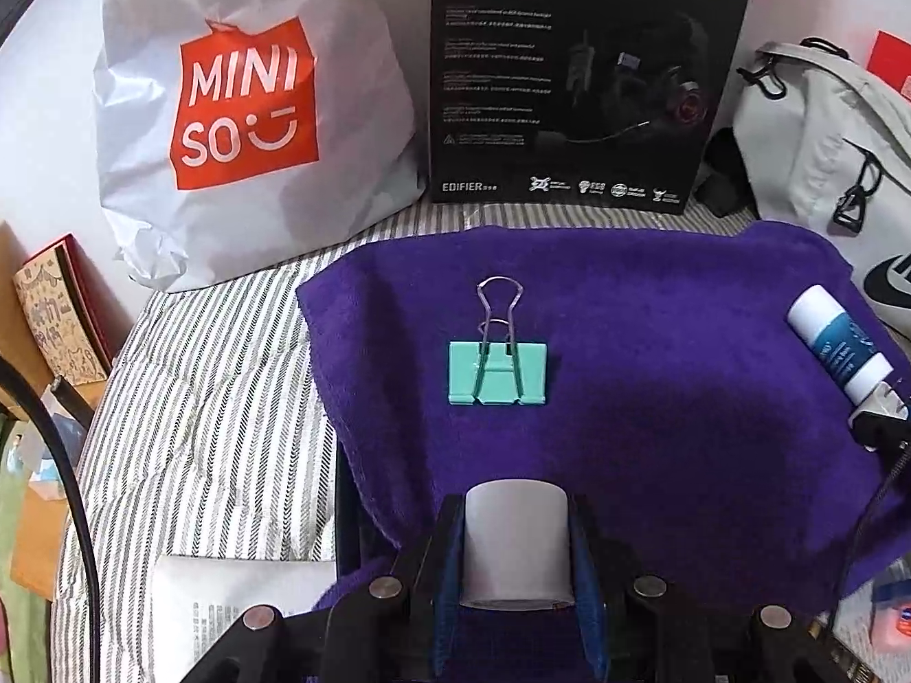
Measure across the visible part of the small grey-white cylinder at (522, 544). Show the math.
Actual span ≈ 2.6 cm
Endpoints: (464, 544), (569, 544)
Apparent span = 569 − 464 = 105 px
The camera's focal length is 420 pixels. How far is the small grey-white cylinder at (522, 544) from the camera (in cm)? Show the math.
Distance = focal length × actual span ÷ apparent span = 420 × 2.6 ÷ 105 = 10.4 cm
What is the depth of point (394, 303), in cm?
19.7
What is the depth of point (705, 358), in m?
0.214
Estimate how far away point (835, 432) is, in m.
0.191
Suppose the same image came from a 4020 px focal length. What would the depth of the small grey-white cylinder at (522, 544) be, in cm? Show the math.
Distance = focal length × actual span ÷ apparent span = 4020 × 2.6 ÷ 105 = 99.5 cm
